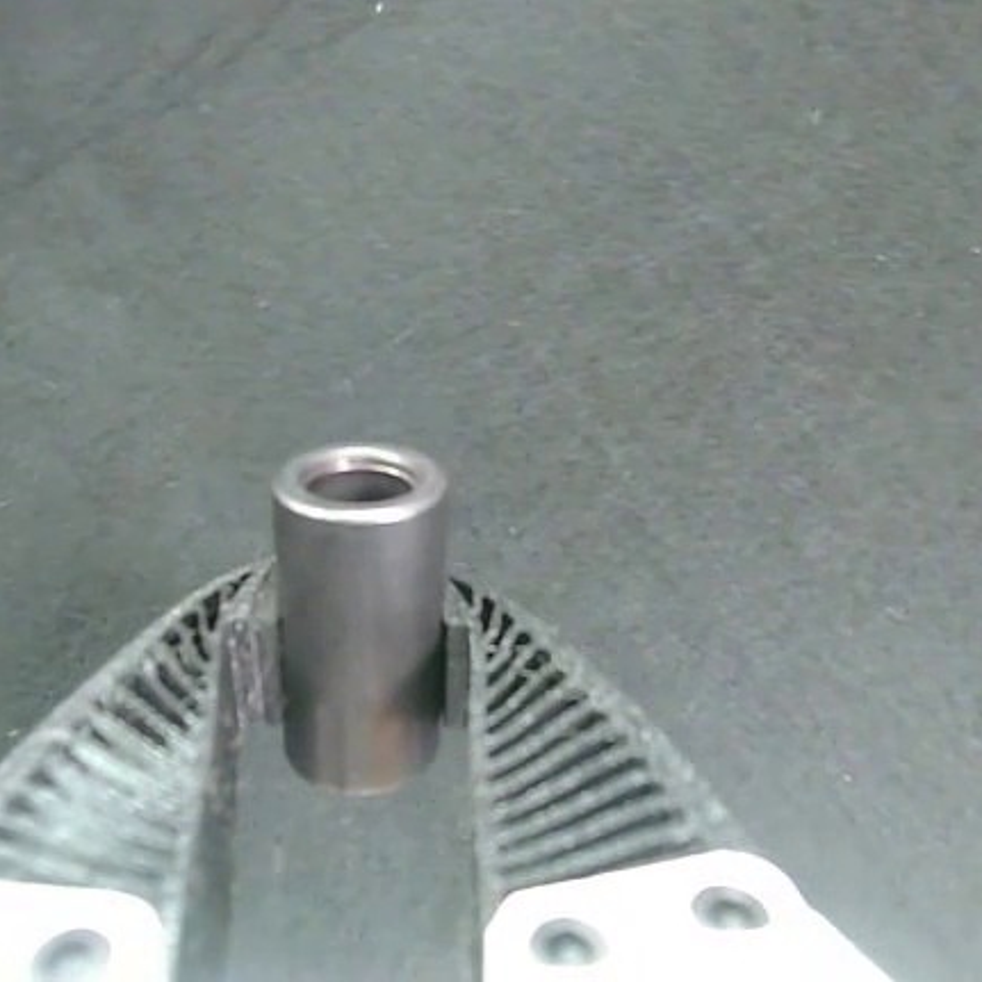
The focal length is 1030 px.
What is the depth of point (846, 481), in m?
0.205
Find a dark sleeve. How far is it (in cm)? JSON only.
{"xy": [361, 552], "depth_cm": 11.1}
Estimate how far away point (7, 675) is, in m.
0.188
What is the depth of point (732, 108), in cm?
22.7
